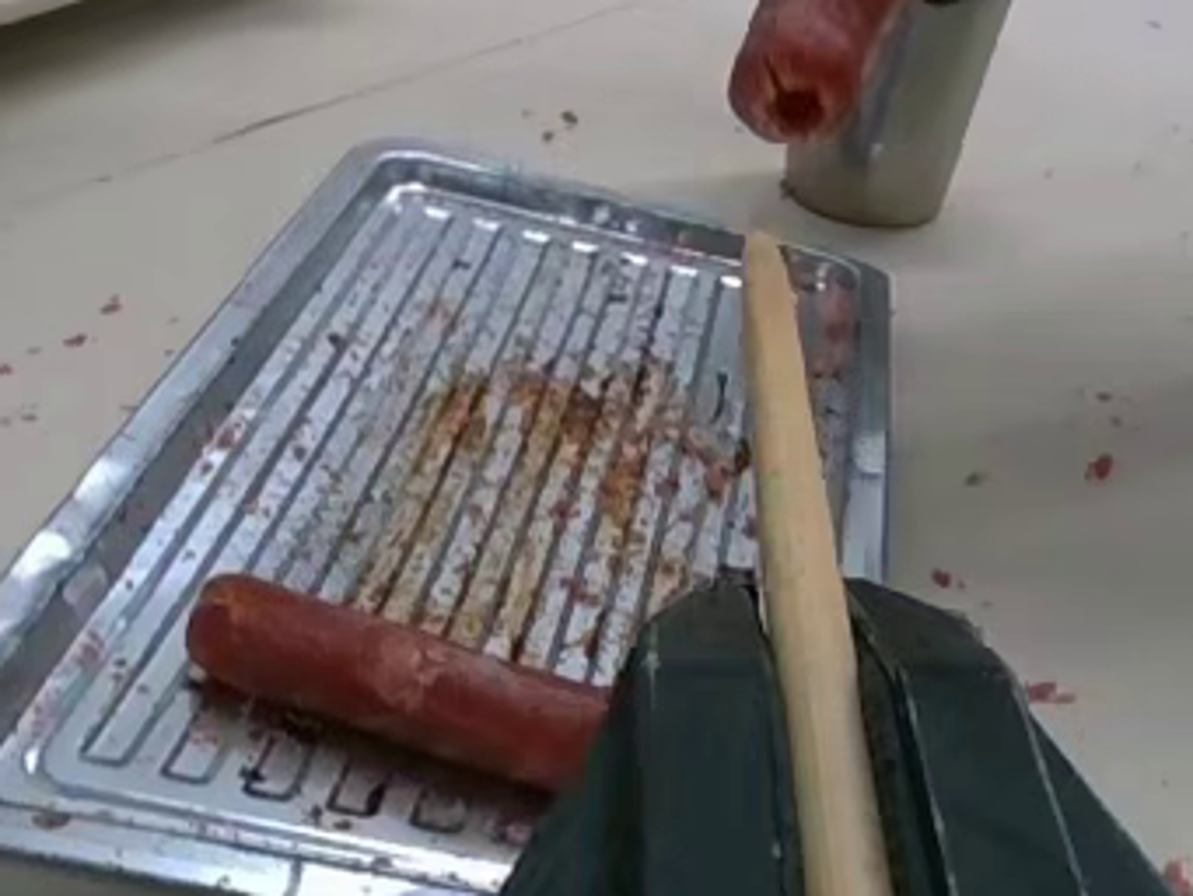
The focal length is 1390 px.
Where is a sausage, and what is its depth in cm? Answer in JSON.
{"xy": [323, 659], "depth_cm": 20.6}
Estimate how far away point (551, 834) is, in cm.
7.1
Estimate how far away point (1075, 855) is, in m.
0.07
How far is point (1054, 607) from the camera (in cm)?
28.1
